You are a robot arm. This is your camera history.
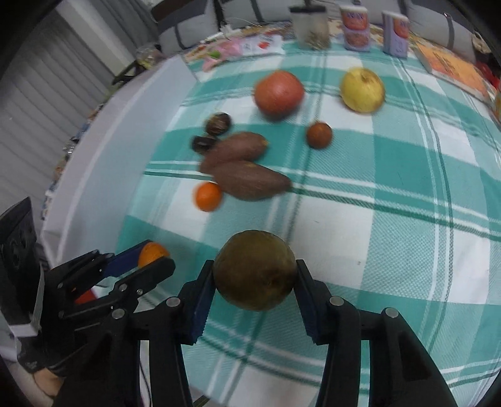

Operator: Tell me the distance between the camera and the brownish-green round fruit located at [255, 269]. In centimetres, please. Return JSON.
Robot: {"estimate_cm": 9.2}
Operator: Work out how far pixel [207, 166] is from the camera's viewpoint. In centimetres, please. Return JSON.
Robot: {"estimate_cm": 21.8}
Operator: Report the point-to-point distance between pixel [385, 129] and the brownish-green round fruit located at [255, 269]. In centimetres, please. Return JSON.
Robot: {"estimate_cm": 22.9}
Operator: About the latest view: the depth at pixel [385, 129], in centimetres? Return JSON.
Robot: {"estimate_cm": 18.1}
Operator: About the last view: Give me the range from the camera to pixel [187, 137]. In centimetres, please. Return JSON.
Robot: {"estimate_cm": 29.3}
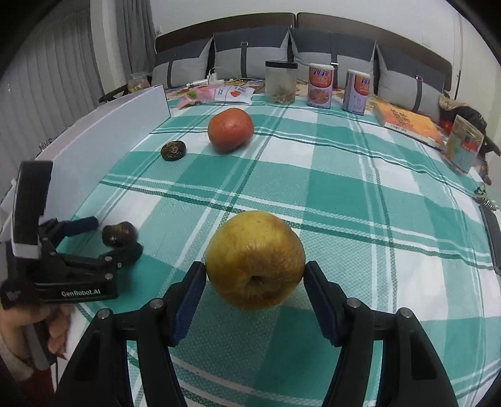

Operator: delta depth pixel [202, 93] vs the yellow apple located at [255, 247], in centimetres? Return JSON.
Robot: {"estimate_cm": 36.2}
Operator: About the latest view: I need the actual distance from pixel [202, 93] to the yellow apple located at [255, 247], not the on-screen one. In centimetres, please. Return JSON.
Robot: {"estimate_cm": 52.7}
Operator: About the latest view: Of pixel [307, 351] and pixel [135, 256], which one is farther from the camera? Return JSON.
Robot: {"estimate": "pixel [135, 256]"}
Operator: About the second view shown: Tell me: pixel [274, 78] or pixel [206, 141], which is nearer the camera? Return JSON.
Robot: {"estimate": "pixel [206, 141]"}
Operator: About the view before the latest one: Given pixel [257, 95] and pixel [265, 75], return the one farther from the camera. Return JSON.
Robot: {"estimate": "pixel [265, 75]"}
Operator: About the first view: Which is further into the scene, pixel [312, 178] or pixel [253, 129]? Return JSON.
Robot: {"estimate": "pixel [253, 129]"}
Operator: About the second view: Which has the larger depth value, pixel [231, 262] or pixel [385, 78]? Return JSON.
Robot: {"estimate": "pixel [385, 78]"}
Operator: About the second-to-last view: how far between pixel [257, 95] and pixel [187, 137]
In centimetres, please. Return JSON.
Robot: {"estimate_cm": 14.6}
